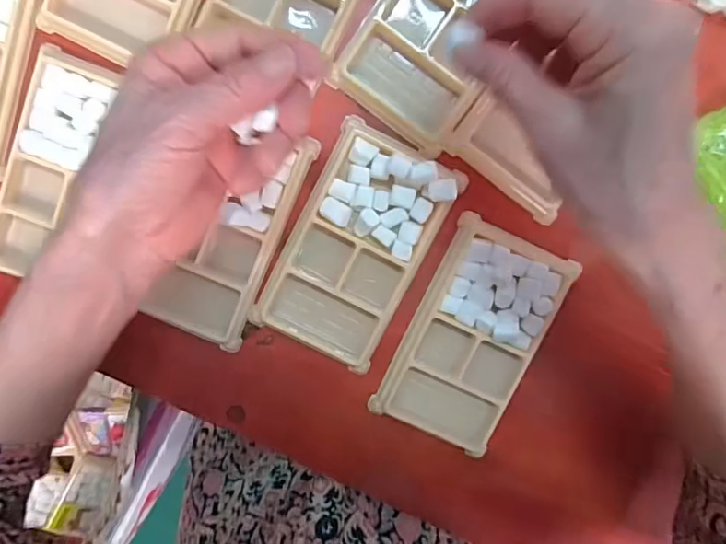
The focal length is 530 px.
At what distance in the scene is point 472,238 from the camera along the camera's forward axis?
313 millimetres

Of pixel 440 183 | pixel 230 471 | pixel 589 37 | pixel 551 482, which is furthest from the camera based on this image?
pixel 230 471

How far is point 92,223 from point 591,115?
188mm

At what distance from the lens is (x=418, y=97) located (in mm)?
317

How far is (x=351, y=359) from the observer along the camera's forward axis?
0.33 meters

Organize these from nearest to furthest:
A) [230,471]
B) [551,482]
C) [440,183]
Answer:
[440,183] < [551,482] < [230,471]

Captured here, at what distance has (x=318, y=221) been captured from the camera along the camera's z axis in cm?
31.2

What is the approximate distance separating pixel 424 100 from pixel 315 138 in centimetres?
6.9

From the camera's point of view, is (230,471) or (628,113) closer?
(628,113)

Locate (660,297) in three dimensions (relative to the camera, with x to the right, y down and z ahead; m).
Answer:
(0.112, 0.010, 0.201)

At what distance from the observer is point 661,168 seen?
0.18 m

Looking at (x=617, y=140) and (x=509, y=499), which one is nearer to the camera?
(x=617, y=140)

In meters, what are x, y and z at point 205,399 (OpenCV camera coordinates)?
(-0.100, 0.082, 0.335)

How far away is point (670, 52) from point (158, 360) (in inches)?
12.20

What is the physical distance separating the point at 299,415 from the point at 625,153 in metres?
0.24

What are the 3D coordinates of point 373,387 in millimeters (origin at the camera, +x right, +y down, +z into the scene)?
(7, 74, 335)

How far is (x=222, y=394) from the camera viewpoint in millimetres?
335

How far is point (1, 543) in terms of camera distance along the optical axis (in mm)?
274

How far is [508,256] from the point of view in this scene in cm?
31.5

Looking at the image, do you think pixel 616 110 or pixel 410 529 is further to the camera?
pixel 410 529

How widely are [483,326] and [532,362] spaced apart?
43 millimetres

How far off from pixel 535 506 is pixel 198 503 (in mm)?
258

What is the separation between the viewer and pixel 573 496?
344 millimetres
